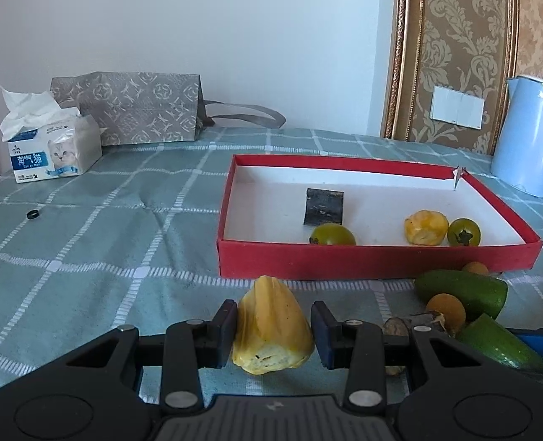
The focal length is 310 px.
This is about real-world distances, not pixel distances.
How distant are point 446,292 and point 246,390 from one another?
148 millimetres

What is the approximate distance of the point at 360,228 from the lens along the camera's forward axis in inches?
11.59

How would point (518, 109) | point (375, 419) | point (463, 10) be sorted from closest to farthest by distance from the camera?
1. point (375, 419)
2. point (518, 109)
3. point (463, 10)

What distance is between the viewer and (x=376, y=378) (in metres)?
0.07

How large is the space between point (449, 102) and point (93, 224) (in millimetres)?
822

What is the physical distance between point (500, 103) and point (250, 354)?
37.51 inches

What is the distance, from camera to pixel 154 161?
44.0 centimetres

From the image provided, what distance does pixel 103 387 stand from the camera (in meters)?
0.06

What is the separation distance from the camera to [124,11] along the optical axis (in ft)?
2.08

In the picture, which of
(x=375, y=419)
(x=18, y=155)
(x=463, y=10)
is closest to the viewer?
(x=375, y=419)

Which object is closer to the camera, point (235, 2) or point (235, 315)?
point (235, 315)

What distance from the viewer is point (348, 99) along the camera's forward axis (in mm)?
778

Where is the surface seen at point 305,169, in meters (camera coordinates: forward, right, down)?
(0.380, 0.041, -0.062)

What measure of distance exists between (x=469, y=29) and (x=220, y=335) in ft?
2.97

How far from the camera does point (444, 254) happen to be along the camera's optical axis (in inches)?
8.65

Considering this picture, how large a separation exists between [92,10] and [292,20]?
551 millimetres

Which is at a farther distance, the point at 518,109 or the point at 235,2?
the point at 235,2

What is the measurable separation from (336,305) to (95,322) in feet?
0.54

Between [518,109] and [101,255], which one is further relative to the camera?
[518,109]

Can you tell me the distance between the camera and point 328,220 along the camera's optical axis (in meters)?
0.27

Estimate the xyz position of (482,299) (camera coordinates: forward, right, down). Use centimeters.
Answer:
(17.6, 14.6, 5.3)

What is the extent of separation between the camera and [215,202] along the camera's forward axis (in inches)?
13.11

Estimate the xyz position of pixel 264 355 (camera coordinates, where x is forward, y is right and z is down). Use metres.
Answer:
(0.122, -0.003, 0.056)
